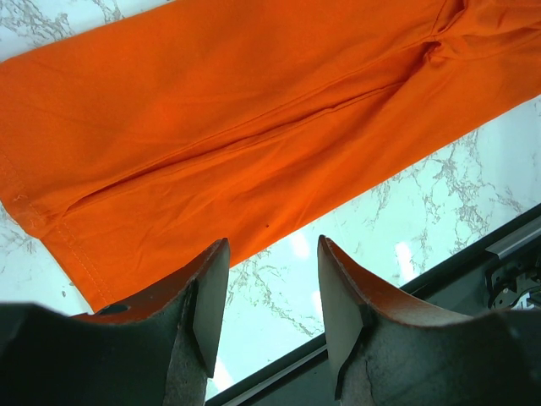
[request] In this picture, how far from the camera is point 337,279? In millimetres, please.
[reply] approximately 102 millimetres
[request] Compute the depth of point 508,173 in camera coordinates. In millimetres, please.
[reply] approximately 414 millimetres
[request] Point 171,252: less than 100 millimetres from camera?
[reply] nope
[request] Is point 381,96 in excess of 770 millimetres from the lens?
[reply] nope
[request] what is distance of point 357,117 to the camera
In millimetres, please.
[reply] approximately 319 millimetres
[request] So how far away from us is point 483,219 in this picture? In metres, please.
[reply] approximately 0.419 metres
